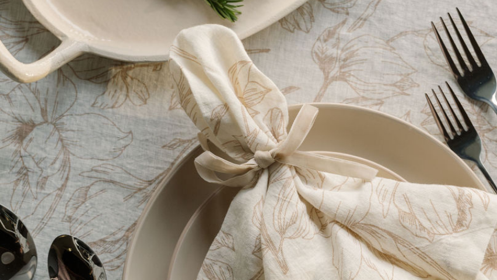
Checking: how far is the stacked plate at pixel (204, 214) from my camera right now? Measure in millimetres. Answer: 592
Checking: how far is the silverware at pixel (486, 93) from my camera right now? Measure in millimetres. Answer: 640
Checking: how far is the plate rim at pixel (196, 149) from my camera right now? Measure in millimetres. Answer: 581
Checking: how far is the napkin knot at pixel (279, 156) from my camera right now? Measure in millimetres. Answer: 550
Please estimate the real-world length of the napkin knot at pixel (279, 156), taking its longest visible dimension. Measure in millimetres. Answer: 115
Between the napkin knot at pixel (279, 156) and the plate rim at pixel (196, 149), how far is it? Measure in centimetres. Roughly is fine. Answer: 7
